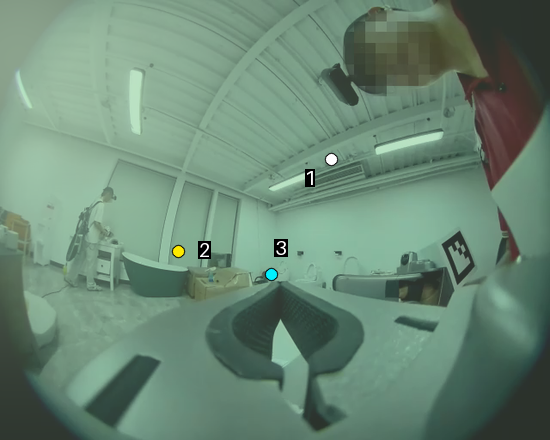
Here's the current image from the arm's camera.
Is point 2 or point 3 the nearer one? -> point 2
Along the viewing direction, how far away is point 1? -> 2.59 meters
